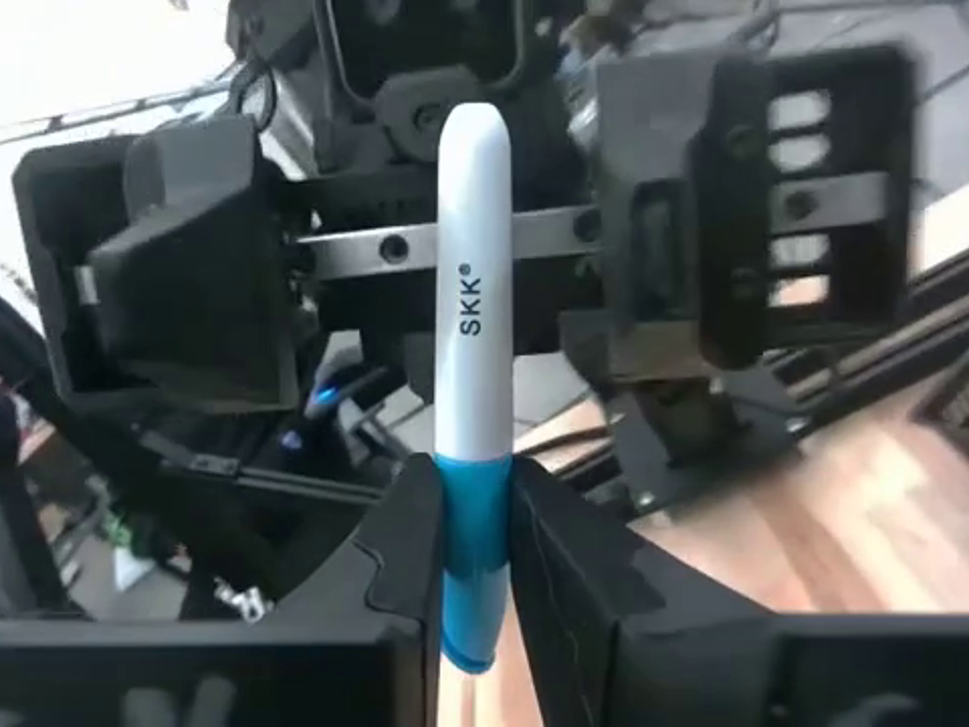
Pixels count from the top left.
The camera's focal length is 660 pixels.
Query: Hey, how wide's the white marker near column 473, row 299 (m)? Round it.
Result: About 0.01 meters across.
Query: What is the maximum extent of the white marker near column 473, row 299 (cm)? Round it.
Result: It comes to about 9 centimeters.
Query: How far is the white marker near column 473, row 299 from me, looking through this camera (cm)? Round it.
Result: The white marker near column 473, row 299 sits about 10 centimeters away.
